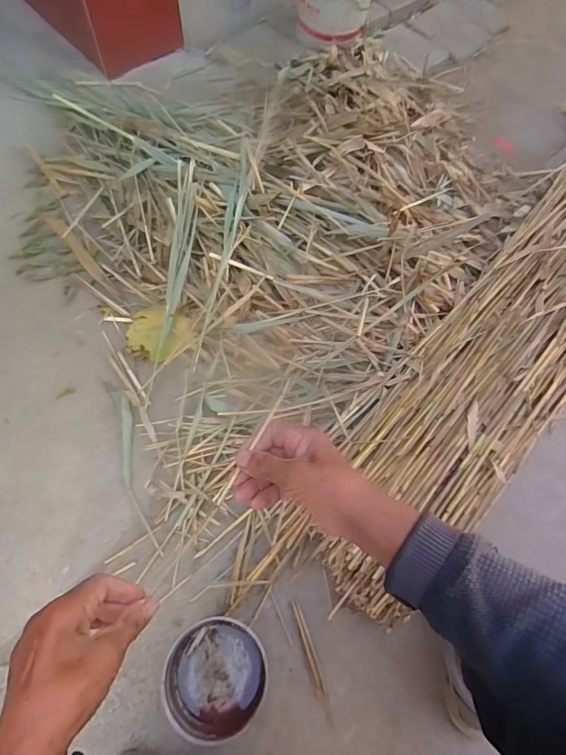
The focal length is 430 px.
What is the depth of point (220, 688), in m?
0.669
